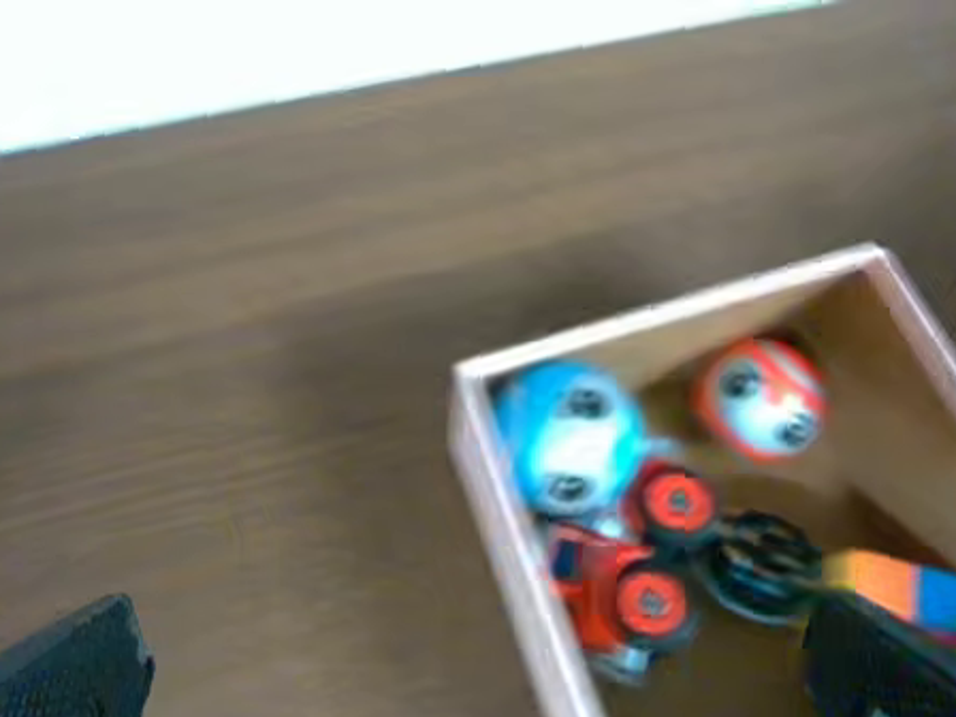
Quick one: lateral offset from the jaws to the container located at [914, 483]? 0.19 metres to the right
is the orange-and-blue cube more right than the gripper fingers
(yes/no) yes
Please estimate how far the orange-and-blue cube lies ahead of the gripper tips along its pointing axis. 0.15 metres
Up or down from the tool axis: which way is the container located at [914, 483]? down
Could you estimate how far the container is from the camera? 0.31 metres
